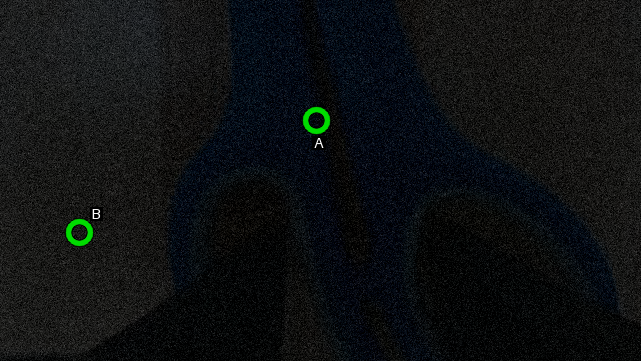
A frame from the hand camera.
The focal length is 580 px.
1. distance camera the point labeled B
10.6 centimeters
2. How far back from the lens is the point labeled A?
9.2 centimeters
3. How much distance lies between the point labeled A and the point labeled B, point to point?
5.0 centimeters
